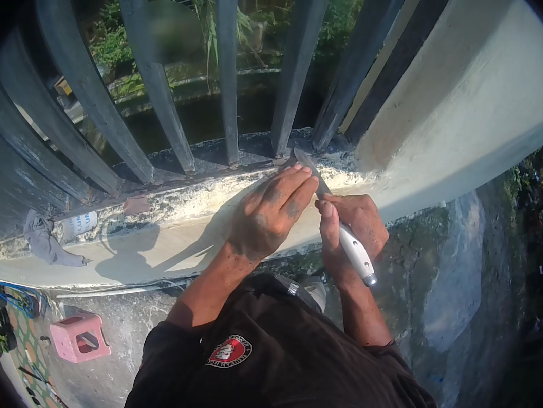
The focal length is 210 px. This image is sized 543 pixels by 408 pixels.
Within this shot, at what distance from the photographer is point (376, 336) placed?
286 mm

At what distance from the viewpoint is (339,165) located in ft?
1.051

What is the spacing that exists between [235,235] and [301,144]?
0.549ft

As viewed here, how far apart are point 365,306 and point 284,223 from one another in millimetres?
194

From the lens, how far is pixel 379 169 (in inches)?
11.37

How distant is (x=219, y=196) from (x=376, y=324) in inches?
13.43

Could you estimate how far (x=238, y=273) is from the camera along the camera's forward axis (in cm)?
27.8

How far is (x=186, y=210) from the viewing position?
0.947 ft

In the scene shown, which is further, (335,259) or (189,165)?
(189,165)

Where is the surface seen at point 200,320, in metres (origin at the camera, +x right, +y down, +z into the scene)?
(-0.122, 0.193, 0.297)

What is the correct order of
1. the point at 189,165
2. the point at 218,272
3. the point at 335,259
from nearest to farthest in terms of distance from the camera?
the point at 335,259 → the point at 189,165 → the point at 218,272

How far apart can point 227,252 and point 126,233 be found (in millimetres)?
167

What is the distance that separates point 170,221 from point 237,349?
0.203 m

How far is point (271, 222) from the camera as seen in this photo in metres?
0.219

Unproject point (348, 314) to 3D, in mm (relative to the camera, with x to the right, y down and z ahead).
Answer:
(130, 189, 304)

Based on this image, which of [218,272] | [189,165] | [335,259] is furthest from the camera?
[218,272]

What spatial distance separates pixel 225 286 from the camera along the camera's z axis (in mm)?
283

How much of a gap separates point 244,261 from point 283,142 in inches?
6.50

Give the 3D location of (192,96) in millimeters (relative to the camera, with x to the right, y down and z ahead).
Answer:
(-560, -755, 1260)

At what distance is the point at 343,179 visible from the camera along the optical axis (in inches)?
12.35

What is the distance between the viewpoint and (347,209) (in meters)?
0.211

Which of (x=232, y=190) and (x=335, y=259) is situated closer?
(x=335, y=259)
